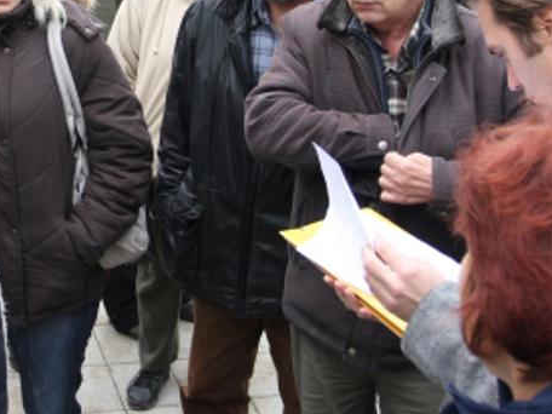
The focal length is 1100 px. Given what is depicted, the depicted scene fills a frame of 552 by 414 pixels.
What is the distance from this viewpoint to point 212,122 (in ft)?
11.4

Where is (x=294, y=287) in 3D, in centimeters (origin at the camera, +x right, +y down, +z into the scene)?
(5, 22, 310)

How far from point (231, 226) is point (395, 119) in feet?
2.32

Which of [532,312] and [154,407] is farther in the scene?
[154,407]

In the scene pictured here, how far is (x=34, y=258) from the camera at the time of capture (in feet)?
10.2

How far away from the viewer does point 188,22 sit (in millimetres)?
3576

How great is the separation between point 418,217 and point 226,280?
801 millimetres

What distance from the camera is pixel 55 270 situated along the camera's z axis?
3141 mm

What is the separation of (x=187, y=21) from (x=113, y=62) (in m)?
0.39

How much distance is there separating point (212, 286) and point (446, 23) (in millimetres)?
1166

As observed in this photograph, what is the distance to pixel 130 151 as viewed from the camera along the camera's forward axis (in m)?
3.29

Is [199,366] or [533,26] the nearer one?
[533,26]

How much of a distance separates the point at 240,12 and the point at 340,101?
24.3 inches

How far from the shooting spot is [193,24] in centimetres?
355

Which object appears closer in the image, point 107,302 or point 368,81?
point 368,81

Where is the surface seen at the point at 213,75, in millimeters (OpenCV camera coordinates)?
(-198, -415, 3467)

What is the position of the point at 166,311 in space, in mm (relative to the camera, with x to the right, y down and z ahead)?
(-463, 440, 4615)

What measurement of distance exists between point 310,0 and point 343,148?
76 cm

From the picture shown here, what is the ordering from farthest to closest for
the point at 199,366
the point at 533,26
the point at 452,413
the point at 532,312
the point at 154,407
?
1. the point at 154,407
2. the point at 199,366
3. the point at 533,26
4. the point at 452,413
5. the point at 532,312

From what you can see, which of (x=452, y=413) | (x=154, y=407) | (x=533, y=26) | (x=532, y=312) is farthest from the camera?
(x=154, y=407)

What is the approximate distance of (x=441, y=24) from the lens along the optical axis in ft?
9.70

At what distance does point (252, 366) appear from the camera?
3714 mm

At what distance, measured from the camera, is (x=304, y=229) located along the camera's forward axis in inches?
108
